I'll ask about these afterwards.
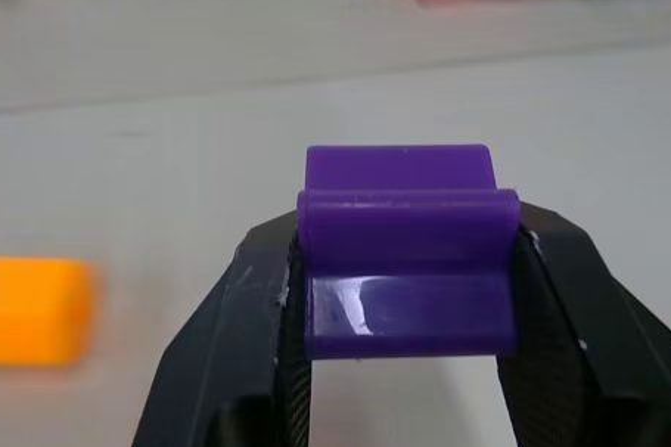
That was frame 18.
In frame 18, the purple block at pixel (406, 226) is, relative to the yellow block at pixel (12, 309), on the right.
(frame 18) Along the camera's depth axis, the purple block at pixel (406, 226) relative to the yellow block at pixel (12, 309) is closer.
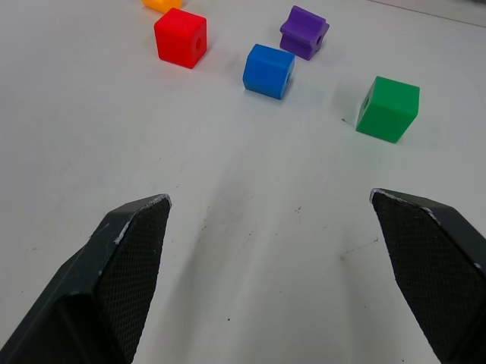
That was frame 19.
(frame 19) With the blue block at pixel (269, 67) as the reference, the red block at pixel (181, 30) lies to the left in the picture.
